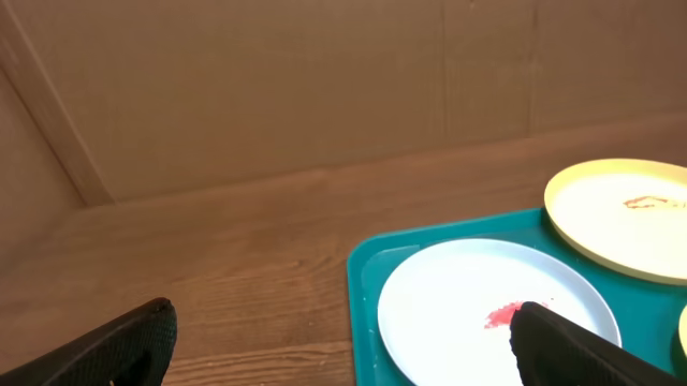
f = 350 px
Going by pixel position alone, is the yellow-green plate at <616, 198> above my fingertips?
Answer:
yes
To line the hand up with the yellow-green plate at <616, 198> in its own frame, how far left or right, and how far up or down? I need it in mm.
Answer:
312 mm right, 107 mm down
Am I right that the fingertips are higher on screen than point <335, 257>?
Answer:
no
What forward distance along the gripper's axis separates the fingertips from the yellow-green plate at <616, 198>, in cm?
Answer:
28.4 cm
